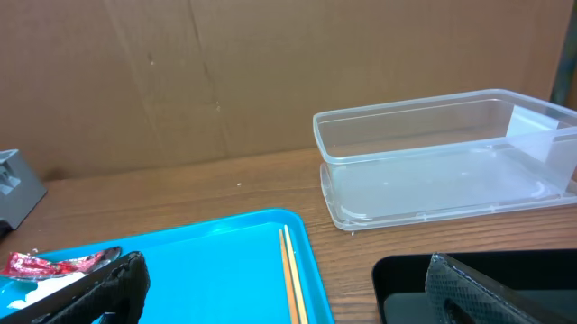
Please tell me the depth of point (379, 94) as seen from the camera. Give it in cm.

58.1 cm or so.

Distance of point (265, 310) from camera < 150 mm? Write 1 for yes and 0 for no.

0

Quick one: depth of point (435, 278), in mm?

It's roughly 90 mm from the lens.

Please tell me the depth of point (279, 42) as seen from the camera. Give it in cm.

It's 53.7 cm away.

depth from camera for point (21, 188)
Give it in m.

About 0.543 m.

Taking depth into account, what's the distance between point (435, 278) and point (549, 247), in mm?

The distance is about 323 mm.

